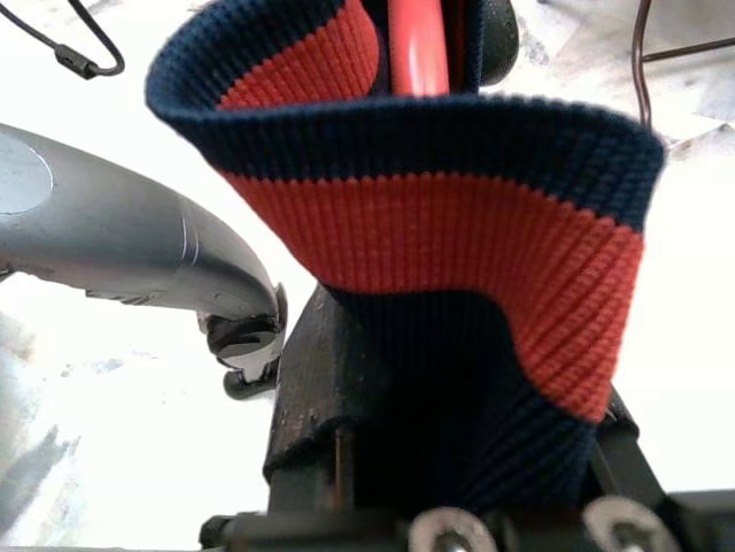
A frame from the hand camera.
Which of these is closer to the viewer: the spot at (644, 476) or the spot at (182, 245)? -> the spot at (644, 476)
Need the farther of the spot at (196, 437) and the spot at (464, 301) from the camera. -> the spot at (196, 437)
i need the depth for the spot at (91, 413) -> 79.5 cm
Depth to the spot at (100, 457), please. -> 76.7 cm
need distance the spot at (182, 245) to the spot at (91, 413) -> 64.4 cm
The spot at (140, 535) is how far from the camera? -> 72.0 cm
Roughly how far is the spot at (644, 476) from the spot at (464, 301) in the actual scene? -> 4.1 cm
